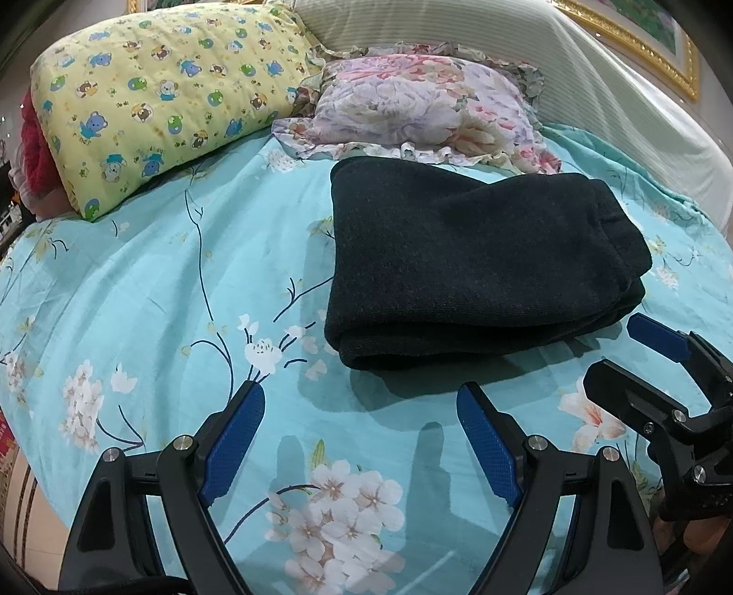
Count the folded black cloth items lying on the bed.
There is one folded black cloth item on the bed.

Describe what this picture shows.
A folded dark cloth item lies on a bed with a flowered sheet and patterned pillows, with black gripper fingers with blue pads in the foreground.

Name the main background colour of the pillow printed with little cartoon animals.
The pillow's background is yellow.

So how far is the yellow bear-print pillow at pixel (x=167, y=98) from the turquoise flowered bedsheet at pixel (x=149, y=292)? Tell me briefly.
26.8 centimetres or so.

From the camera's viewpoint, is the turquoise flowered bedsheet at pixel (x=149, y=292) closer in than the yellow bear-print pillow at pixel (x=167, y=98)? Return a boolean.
true

